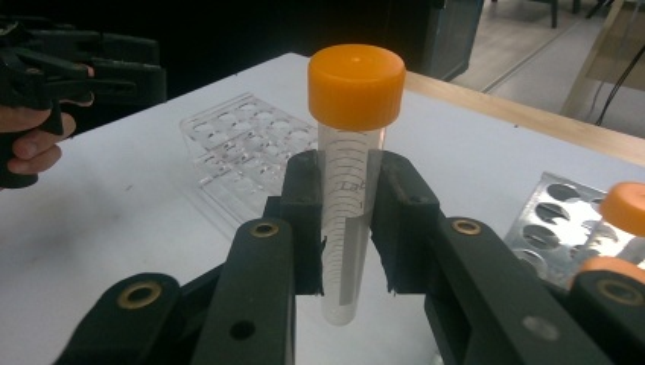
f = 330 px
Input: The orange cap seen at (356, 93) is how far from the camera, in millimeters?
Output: 61
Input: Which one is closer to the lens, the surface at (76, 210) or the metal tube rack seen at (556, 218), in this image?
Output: metal tube rack seen at (556, 218)
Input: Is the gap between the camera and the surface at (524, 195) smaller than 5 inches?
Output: No
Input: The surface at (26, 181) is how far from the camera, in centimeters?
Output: 23.8
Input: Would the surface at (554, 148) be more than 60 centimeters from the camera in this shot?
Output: No
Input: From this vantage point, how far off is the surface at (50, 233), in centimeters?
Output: 29.1
